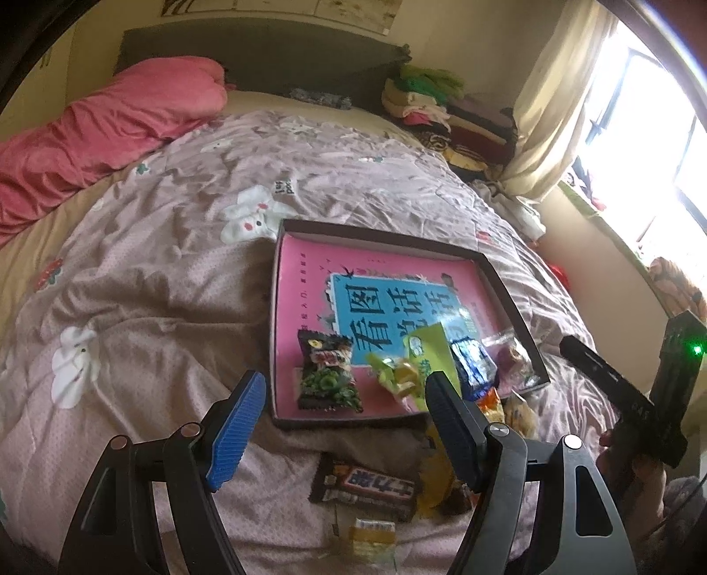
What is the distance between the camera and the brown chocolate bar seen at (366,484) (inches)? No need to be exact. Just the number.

6

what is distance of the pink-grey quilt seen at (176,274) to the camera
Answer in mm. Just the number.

210

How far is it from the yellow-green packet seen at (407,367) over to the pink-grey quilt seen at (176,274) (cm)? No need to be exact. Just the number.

22

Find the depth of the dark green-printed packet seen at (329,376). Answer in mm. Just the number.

195

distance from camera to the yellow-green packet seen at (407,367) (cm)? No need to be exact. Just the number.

21

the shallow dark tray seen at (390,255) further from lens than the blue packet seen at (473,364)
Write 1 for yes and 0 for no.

1

